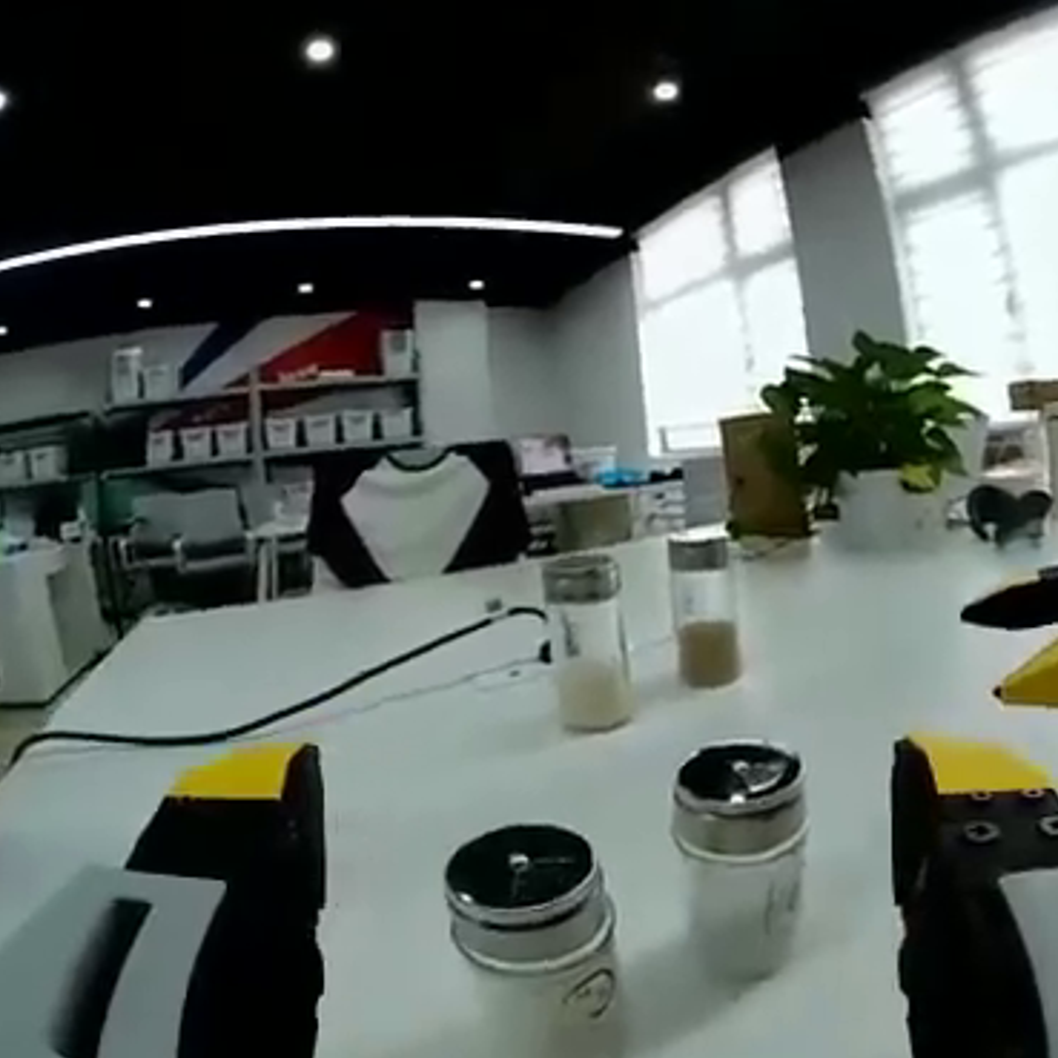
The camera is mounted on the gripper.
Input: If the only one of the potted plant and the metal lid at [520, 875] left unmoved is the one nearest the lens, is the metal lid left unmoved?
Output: yes
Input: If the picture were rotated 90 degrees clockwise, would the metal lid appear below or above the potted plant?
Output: above
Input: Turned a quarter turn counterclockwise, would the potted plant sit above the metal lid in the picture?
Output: yes
